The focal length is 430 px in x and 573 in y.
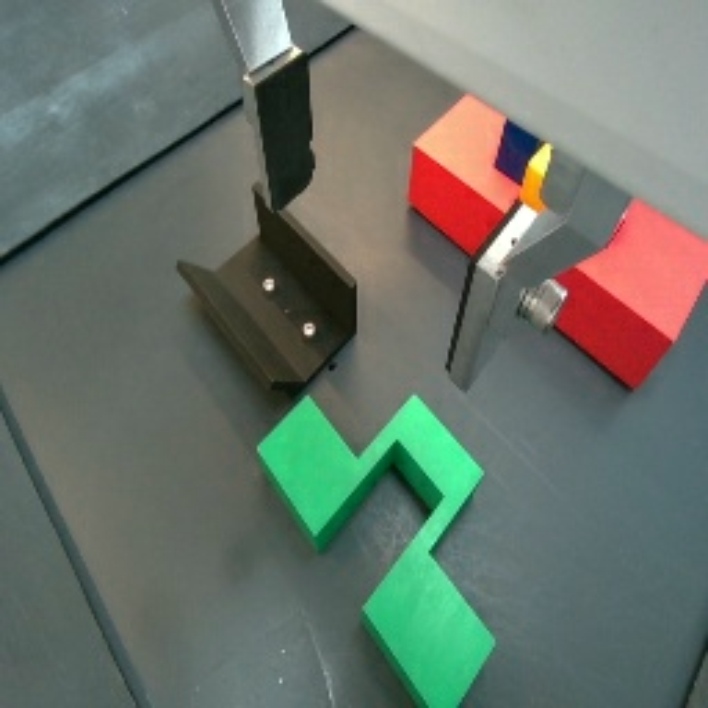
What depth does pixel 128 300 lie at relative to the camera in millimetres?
375

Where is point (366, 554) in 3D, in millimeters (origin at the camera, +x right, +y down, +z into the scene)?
(13, 99, 283)

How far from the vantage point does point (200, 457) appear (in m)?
0.313

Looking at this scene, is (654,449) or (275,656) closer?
(275,656)

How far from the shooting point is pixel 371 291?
1.240ft

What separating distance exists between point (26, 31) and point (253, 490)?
38.4cm

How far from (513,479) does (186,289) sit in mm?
292

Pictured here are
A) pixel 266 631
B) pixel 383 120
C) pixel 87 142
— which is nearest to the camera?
pixel 266 631

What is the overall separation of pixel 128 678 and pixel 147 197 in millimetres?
324

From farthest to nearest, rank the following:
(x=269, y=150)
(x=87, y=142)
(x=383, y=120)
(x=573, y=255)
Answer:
(x=383, y=120)
(x=87, y=142)
(x=269, y=150)
(x=573, y=255)

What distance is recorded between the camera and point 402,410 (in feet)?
0.966

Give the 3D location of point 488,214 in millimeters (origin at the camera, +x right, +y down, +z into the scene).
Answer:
(117, -86, 356)

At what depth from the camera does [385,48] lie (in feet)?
1.795

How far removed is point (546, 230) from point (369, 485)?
215mm

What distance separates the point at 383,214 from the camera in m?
0.419

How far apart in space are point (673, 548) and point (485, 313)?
0.879ft

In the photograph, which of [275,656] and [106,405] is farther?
[106,405]

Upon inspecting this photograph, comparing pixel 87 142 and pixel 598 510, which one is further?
pixel 87 142

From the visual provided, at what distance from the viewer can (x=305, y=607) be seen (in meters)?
0.270

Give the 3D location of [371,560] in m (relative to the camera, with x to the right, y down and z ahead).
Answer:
(0.017, 0.102, 0.282)

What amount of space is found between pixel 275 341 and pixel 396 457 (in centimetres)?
12.0

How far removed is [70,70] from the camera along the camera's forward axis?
0.410 m

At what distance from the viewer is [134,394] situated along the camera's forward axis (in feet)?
1.101
